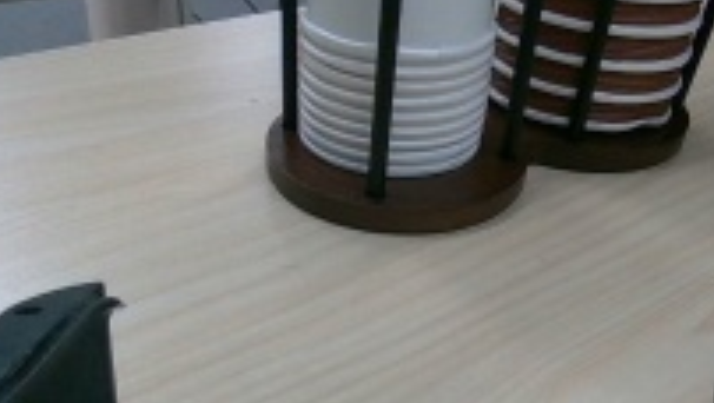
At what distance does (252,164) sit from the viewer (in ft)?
1.06

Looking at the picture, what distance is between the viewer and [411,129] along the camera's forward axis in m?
0.28

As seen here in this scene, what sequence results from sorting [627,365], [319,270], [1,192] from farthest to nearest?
[1,192], [319,270], [627,365]

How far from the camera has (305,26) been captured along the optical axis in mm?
289

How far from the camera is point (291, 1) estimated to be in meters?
0.30

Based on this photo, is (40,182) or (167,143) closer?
(40,182)

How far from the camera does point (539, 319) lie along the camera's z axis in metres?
0.24

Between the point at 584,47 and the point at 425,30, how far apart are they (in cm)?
8.4

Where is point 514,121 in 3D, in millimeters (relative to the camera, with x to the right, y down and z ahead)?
(61, -31, 304)

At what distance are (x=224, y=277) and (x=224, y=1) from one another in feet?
7.08

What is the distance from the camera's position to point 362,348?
0.23 meters

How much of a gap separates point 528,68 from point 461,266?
0.270 feet

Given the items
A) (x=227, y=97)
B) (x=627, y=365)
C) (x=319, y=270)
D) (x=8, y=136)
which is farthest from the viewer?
(x=227, y=97)

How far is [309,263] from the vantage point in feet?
0.87

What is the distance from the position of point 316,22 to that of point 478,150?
0.08 m

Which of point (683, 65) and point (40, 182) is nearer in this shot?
point (40, 182)

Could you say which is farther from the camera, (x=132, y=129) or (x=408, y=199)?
(x=132, y=129)

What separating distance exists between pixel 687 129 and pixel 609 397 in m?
0.18

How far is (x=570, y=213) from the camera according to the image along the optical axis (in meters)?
0.30

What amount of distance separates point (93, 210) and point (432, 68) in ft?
0.44

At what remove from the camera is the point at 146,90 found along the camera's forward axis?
0.39 m

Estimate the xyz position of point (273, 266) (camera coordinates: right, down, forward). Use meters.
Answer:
(-0.028, 0.023, 0.261)

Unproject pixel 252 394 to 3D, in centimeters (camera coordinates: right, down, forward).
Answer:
(-2.9, 5.4, 21.0)
